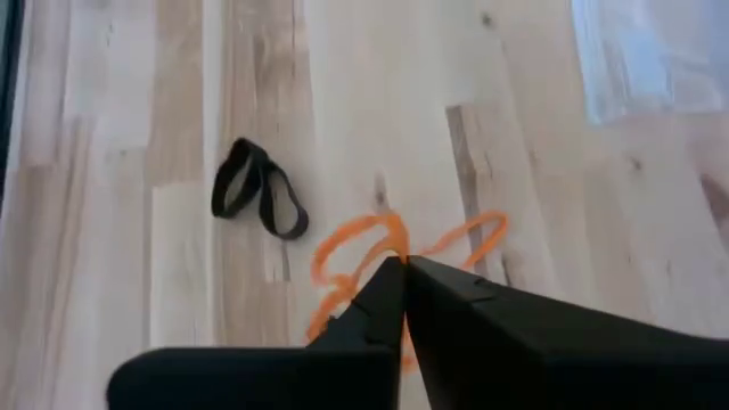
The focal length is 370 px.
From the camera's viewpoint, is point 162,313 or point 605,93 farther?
point 162,313

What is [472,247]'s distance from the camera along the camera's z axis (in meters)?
0.221

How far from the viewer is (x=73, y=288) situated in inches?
10.56

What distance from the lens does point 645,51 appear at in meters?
0.225

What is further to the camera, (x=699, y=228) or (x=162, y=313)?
(x=162, y=313)

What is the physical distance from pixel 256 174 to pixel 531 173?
176mm

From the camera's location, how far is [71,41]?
1.055ft

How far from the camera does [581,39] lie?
0.235 meters

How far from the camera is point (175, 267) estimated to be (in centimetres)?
25.6

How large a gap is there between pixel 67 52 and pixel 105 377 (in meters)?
0.274

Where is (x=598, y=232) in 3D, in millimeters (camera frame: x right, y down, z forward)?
(133, 15, 210)

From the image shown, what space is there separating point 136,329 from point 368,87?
0.233m

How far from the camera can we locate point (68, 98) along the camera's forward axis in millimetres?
308

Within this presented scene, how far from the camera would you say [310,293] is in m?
0.234

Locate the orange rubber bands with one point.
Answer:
[385, 246]

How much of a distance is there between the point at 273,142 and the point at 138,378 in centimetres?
24.0

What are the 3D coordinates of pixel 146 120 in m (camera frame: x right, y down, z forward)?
(-0.173, -0.068, 0.288)

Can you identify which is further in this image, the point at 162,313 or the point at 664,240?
the point at 162,313
